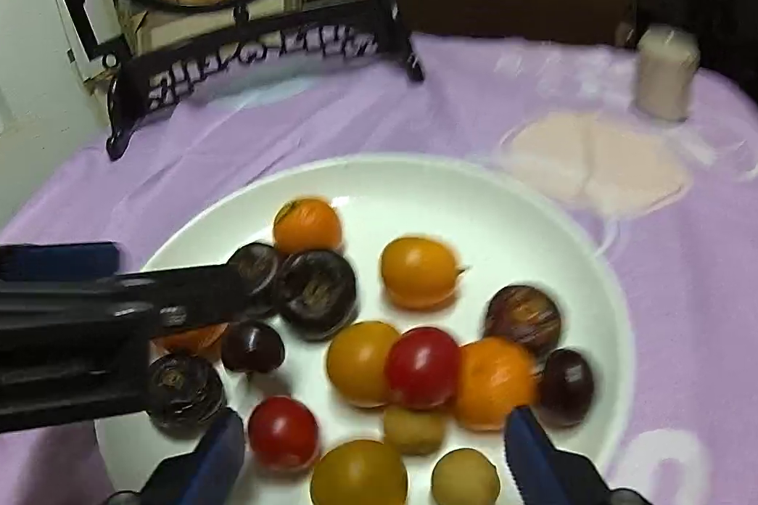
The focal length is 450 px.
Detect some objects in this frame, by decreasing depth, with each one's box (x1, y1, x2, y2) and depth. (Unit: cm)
white candle: [635, 25, 700, 122]; 31.0 cm
black dried fruit: [275, 250, 358, 341]; 21.4 cm
yellow tomato: [380, 237, 462, 311]; 21.1 cm
black dried fruit: [484, 284, 562, 363]; 19.2 cm
dark purple grape: [147, 352, 226, 438]; 18.5 cm
yellow tomato: [325, 321, 400, 408]; 17.8 cm
green olive: [383, 406, 448, 456]; 16.5 cm
red cherry tomato: [247, 397, 318, 472]; 16.3 cm
dark purple grape: [538, 349, 596, 427]; 15.9 cm
red cherry tomato: [384, 327, 461, 410]; 15.6 cm

